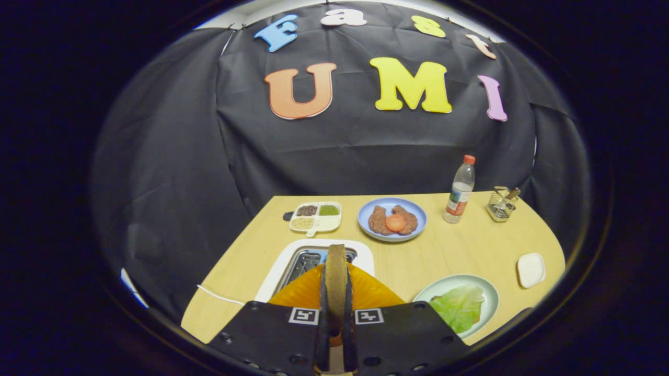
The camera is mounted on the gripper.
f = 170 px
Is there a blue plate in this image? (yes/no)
yes
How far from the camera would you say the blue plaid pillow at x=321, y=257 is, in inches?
I can't find the blue plaid pillow in this picture.
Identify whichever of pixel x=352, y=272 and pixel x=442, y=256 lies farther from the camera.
pixel x=442, y=256
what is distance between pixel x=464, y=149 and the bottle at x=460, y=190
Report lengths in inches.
16.6 inches
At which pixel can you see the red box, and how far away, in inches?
No red box in view, so I can't say.
